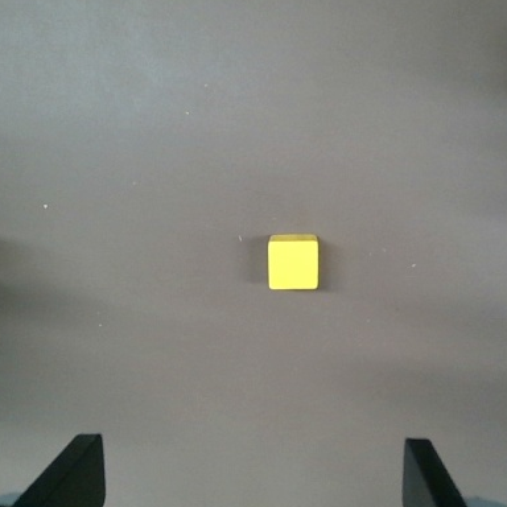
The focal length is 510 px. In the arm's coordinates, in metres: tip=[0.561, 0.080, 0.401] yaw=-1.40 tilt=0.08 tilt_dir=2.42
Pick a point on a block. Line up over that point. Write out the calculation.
Block: at (293, 263)
Going straight down, the gripper lands at: (300, 264)
Gap right in the picture ≈ -0.008 m
Gap up in the picture ≈ 0.001 m
Picture right, in the arm's axes = (cos(yaw), sin(yaw)) = (cos(-1.40), sin(-1.40)) = (0.170, -0.985)
Picture up, in the arm's axes = (-sin(yaw), cos(yaw)) = (0.985, 0.170)
Move = gap right * picture right + gap up * picture up = -0.008 * (0.170, -0.985) + 0.001 * (0.985, 0.170) = (0.000, 0.008) m
Target = tip + move = (0.561, 0.080) + (0.000, 0.008) = (0.561, 0.088) m
Length of the move = sqrt(0.000^2 + 0.008^2) = 0.008 m
Lined up to begin with (within 0.02 m)? 0.008 < 0.02, so yes
